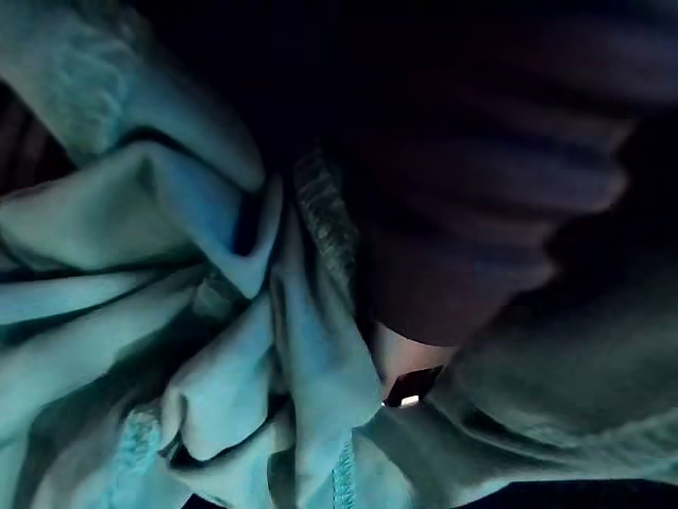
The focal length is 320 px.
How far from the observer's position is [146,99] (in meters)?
0.061

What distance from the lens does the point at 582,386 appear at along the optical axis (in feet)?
0.198

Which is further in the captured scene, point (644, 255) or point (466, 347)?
point (466, 347)

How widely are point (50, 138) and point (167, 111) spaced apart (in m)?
0.044

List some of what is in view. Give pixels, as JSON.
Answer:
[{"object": "cloth", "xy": [160, 319]}]

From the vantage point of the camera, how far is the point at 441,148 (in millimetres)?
50

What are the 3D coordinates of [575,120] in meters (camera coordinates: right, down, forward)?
(0.031, -0.019, 0.043)

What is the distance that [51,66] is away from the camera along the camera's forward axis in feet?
0.185

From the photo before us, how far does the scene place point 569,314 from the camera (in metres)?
0.060

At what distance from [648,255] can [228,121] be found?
8.1cm

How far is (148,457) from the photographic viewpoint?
76mm

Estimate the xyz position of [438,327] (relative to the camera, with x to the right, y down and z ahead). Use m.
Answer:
(0.018, 0.013, 0.065)

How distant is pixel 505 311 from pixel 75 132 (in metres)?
0.093

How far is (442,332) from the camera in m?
0.065

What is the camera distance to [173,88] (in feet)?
0.201

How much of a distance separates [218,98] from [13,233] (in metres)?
0.053
